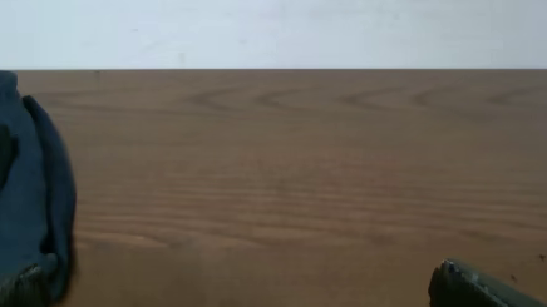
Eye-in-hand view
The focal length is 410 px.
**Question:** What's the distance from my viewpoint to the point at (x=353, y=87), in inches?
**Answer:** 22.3in

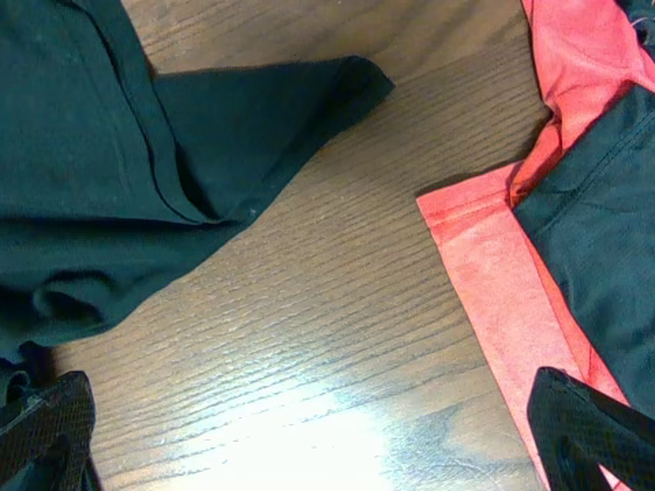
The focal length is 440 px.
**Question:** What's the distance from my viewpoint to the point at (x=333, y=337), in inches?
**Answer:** 9.9in

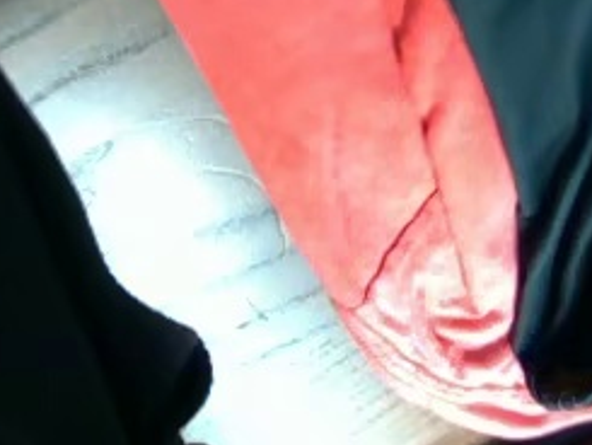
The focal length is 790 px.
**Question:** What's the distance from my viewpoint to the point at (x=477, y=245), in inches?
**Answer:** 9.1in

